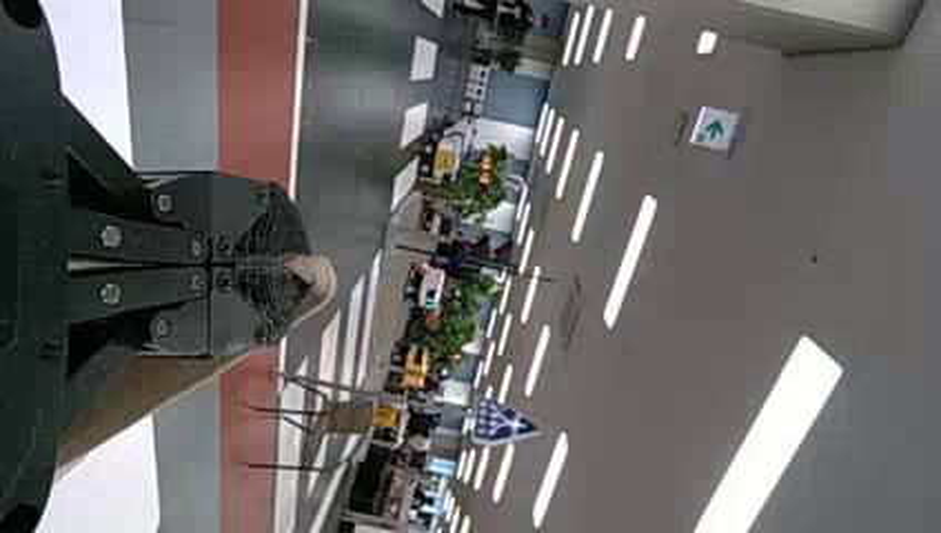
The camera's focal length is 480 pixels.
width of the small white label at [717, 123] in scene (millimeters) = 238
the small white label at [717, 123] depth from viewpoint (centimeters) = 286.9
